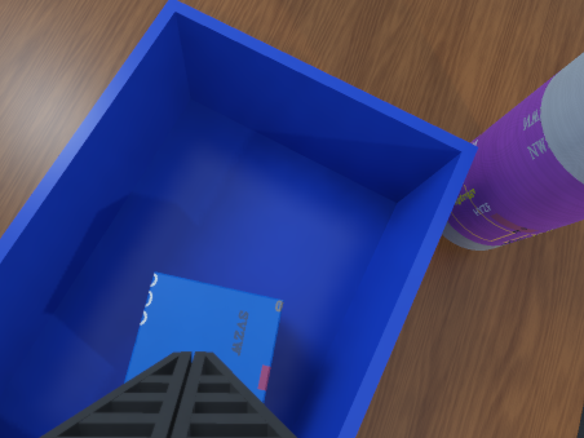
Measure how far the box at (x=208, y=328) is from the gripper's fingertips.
I'd put it at 7.8 cm.
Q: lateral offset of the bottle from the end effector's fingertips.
13.4 cm to the right, approximately.
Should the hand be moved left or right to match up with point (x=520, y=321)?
From what I can see, right.
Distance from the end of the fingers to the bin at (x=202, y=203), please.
Looks like 16.1 cm.
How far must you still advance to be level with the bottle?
Estimated 6.8 cm.
